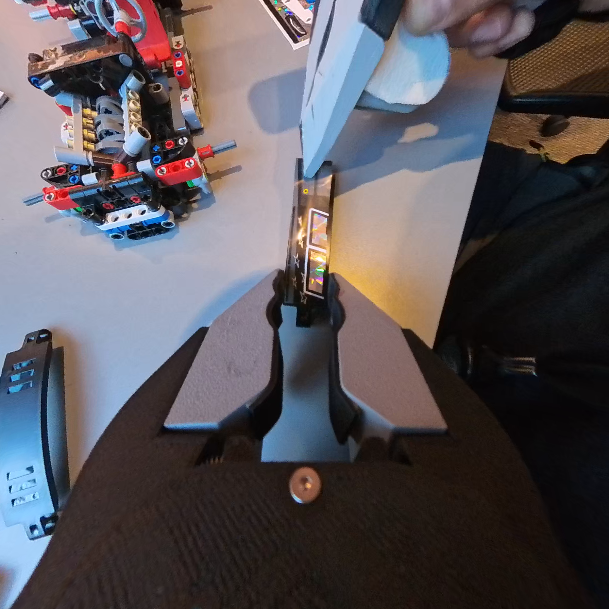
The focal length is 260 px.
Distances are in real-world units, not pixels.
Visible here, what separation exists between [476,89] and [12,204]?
0.33 m

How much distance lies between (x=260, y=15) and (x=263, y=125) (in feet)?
0.35

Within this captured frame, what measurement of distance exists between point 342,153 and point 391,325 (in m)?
0.13

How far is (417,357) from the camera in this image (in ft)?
0.27

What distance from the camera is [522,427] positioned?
12.1 centimetres

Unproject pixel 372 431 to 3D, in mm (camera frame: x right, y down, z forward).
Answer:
(17, 32, 66)

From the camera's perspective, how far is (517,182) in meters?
0.24

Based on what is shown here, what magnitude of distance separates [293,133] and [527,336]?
0.608 ft

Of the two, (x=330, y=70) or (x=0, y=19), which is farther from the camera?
(x=0, y=19)

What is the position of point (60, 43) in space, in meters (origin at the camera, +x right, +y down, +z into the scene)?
(-0.198, -0.212, 0.214)

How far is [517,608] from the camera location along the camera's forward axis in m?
0.04

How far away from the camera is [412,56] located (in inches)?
4.63

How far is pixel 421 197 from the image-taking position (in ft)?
0.53

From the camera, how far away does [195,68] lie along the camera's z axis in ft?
0.65

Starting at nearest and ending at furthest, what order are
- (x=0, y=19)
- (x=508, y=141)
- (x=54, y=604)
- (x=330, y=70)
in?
(x=54, y=604) < (x=330, y=70) < (x=0, y=19) < (x=508, y=141)

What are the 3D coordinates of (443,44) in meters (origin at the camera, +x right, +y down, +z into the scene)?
(0.064, -0.120, 0.119)

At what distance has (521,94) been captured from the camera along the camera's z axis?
7.75 inches

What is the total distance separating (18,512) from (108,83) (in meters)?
0.23

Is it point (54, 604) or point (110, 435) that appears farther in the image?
point (110, 435)

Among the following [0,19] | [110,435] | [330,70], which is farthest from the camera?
[0,19]

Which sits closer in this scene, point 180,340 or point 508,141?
point 180,340

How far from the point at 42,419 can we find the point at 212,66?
0.25 meters

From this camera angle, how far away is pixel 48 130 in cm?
19.4
